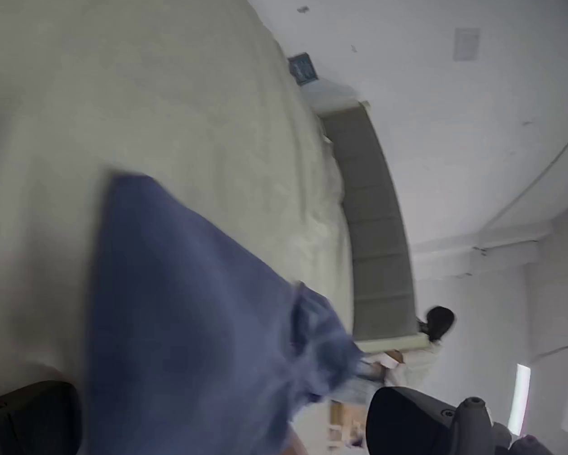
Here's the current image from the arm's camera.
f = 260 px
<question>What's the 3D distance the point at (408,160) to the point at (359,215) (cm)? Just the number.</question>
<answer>123.2</answer>
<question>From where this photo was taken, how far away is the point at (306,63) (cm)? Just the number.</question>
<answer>107.8</answer>
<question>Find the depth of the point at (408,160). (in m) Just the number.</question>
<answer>1.943</answer>
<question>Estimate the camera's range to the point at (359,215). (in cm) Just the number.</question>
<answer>106.9</answer>
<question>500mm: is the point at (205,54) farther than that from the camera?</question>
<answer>no</answer>
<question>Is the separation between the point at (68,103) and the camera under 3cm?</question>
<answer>no</answer>
